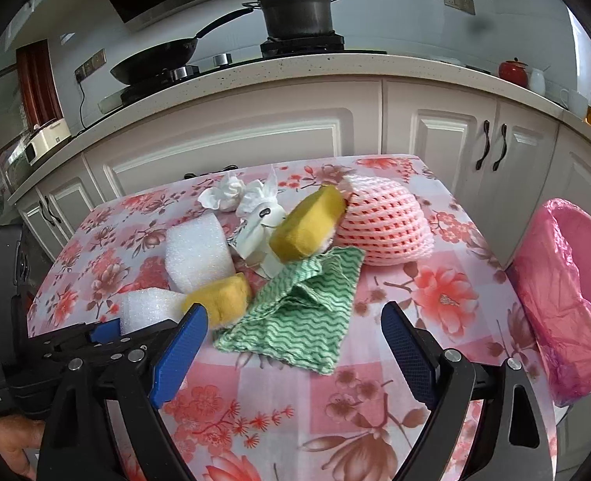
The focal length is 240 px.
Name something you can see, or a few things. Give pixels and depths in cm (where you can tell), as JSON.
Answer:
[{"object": "pink-lined bin", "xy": [566, 297]}, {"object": "green wavy cloth", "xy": [301, 308], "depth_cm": 21.1}]

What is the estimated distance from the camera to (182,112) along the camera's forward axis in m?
0.394

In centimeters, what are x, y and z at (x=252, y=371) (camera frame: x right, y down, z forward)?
(-3.5, 10.8, 17.5)

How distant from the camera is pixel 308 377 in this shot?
0.167 m

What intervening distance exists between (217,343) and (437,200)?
33.8 cm

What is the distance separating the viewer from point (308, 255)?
7.16 inches

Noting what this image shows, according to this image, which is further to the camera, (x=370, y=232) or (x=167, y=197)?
(x=167, y=197)

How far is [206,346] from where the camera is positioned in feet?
0.642

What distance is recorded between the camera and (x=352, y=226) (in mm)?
189

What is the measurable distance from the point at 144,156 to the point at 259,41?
67.0 cm

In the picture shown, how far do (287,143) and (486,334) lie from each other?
17.67 inches

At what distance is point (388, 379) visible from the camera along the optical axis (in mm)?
154

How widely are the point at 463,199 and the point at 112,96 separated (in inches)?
46.20

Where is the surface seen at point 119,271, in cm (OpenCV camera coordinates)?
(-26.2, 4.5, 28.6)

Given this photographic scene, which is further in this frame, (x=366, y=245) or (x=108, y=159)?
(x=108, y=159)

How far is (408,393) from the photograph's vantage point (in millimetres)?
142

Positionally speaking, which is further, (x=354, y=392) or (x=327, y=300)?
(x=327, y=300)

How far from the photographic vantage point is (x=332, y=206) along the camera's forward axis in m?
0.190
